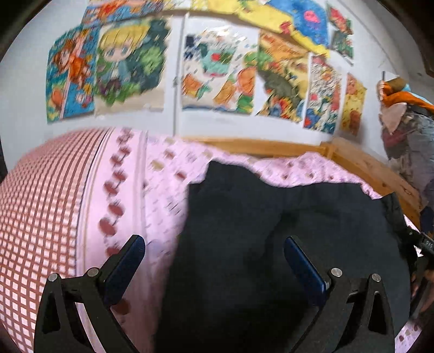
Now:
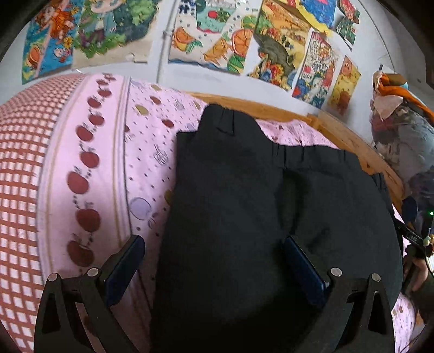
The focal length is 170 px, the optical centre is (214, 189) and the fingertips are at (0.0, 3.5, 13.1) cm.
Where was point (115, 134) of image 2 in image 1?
[135, 189]
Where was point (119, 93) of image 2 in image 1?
[137, 150]
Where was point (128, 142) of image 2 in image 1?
[146, 195]
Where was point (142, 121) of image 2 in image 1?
[158, 176]
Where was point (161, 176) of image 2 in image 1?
[174, 222]
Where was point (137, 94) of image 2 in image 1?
[153, 150]
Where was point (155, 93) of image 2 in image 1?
[169, 147]
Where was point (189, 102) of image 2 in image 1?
[200, 153]
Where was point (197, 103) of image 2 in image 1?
[208, 152]
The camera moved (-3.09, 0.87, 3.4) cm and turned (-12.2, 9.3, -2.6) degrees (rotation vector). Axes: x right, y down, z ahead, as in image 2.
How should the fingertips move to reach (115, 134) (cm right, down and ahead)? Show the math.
Same point in image 1: (135, 189)
Lens distortion: too large to triangulate
Depth by eye ≈ 14.0 cm
Right of the camera ≈ -9.8 cm
Down from the camera ≈ -5.4 cm
Offset = (right, down, depth) - fingertips = (-9.8, -5.4, 14.0) - (0.0, 3.5, 13.1) = (-9.8, -8.9, 0.9) cm
If I closed now, would that point be between the fingertips? no
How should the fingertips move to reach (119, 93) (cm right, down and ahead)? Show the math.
Same point in image 1: (137, 150)
Lens distortion: too large to triangulate
Depth by eye ≈ 16.7 cm
Right of the camera ≈ -12.3 cm
Down from the camera ≈ -12.4 cm
Offset = (right, down, depth) - fingertips = (-12.3, -12.4, 16.7) - (0.0, 3.5, 13.1) = (-12.3, -15.9, 3.6) cm
If I closed now, would that point be between the fingertips? no
